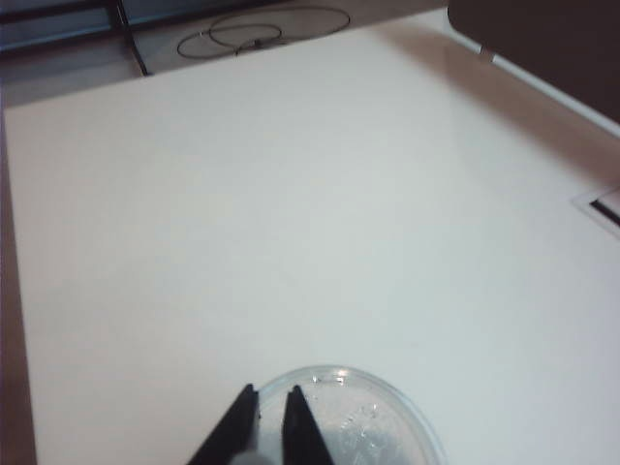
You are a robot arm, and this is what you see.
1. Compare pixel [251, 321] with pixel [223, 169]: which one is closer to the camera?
pixel [251, 321]
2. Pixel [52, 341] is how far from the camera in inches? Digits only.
15.0
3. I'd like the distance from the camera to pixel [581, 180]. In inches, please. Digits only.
20.2
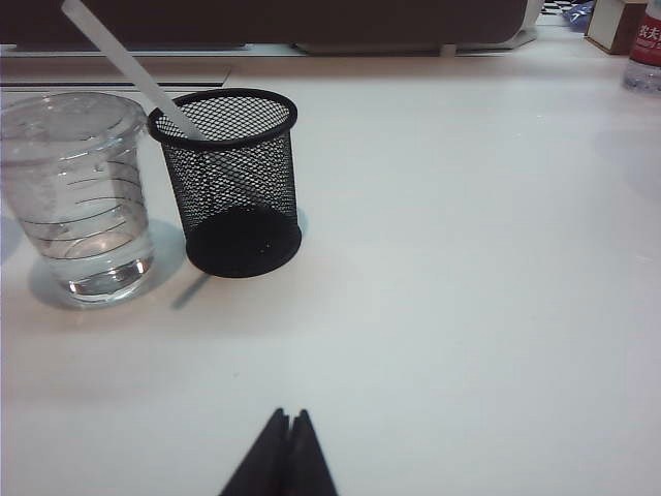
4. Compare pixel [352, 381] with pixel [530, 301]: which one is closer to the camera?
pixel [352, 381]
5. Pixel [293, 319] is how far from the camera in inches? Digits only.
11.4
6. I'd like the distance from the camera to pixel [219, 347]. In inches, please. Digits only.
10.7
